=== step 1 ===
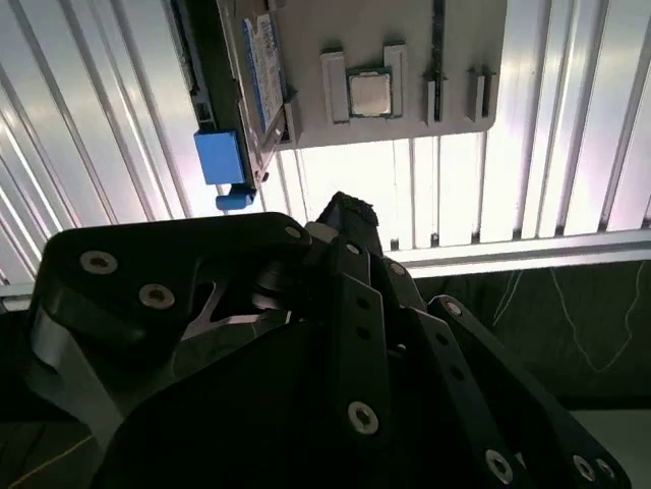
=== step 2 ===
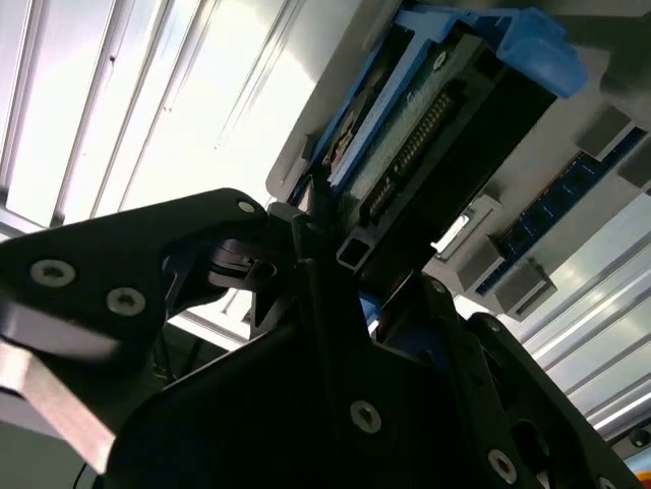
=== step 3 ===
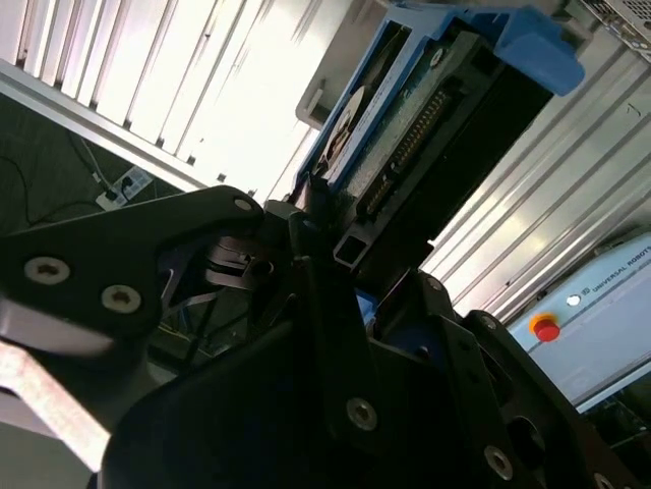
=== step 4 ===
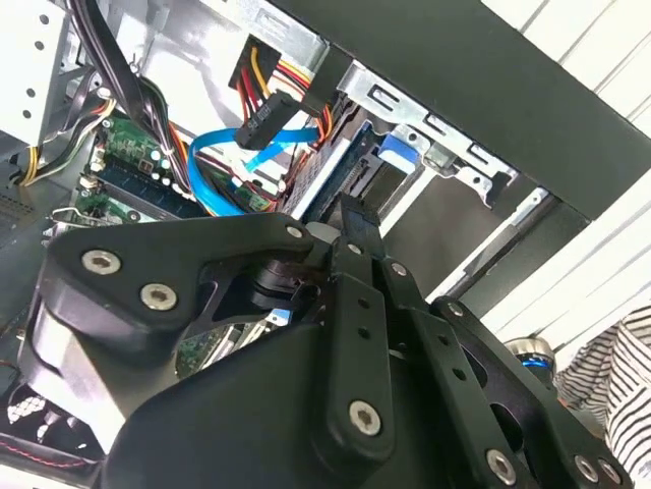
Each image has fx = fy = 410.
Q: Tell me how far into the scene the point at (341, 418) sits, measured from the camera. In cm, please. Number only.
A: 6.1
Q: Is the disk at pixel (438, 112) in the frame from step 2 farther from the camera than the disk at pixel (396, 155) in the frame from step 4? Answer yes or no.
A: no
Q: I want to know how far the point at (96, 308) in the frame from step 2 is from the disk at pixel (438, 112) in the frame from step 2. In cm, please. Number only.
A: 9.0
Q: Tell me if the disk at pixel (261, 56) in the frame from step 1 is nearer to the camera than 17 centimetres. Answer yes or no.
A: no
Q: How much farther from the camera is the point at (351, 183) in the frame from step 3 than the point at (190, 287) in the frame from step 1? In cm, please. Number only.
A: 5.8
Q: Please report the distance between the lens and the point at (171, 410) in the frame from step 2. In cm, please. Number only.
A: 5.9
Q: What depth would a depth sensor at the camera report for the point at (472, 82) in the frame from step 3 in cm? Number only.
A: 9.8
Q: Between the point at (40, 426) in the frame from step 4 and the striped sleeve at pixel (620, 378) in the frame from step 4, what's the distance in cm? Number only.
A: 67.3
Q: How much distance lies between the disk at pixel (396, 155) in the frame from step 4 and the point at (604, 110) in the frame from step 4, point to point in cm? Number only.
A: 7.6
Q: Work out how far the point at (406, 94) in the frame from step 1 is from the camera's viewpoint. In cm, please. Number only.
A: 31.5
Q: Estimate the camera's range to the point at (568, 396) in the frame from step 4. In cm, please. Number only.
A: 70.4
